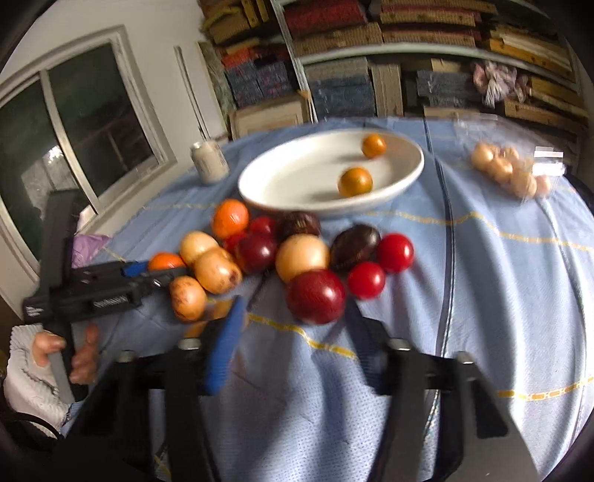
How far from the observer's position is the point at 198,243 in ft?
0.709

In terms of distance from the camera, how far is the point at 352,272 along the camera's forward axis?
162mm

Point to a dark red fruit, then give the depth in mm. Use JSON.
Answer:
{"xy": [316, 297], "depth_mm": 141}

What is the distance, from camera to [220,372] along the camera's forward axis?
0.229 ft

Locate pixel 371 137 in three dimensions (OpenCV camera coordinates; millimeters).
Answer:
(116, -160, 301)

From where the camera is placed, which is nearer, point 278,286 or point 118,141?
point 278,286

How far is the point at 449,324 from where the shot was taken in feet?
0.412

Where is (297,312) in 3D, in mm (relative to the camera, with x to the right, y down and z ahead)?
(2, 45, 146)

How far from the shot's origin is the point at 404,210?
0.744ft

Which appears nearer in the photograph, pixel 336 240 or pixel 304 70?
pixel 336 240

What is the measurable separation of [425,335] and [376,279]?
0.054 m

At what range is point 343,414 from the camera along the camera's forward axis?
10.3cm

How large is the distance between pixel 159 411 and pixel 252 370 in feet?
0.306

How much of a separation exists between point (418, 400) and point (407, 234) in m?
0.178

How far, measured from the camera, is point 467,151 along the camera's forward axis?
0.298m

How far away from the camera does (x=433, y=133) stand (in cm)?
39.2

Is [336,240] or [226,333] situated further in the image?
[336,240]

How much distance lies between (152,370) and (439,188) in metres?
0.310
